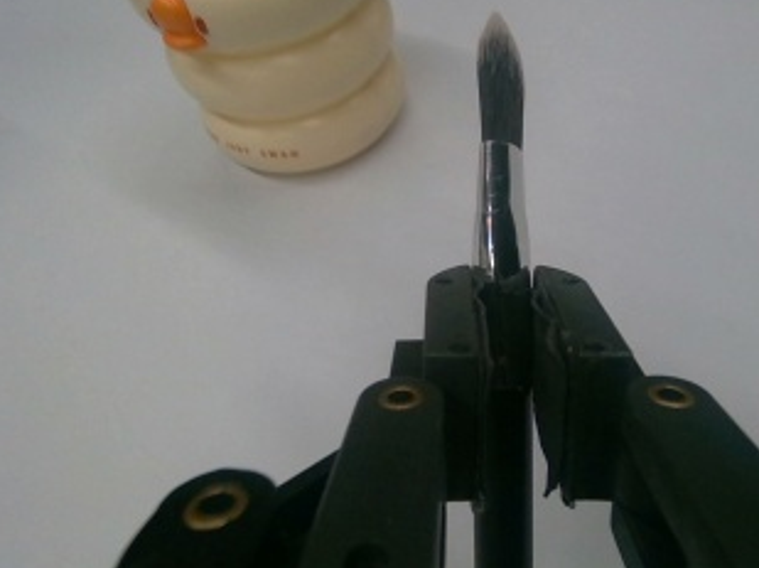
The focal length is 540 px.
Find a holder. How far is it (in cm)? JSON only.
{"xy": [273, 82], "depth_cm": 21.8}
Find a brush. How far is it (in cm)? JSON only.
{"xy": [502, 168], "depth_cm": 8.9}
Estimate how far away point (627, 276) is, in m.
0.217
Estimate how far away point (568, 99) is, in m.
0.283
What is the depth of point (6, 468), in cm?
19.2
